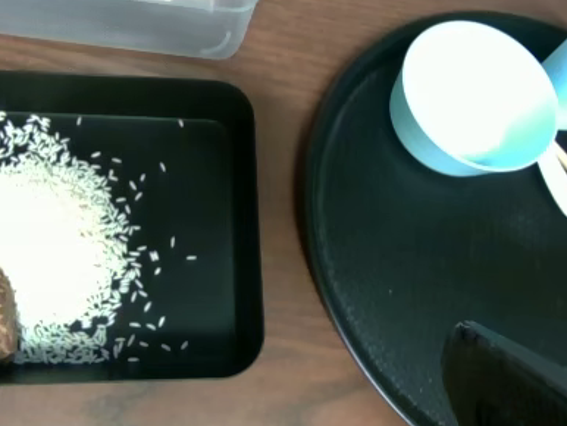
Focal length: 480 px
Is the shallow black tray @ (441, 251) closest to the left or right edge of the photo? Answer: right
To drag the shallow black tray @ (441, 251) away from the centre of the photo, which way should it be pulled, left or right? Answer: right
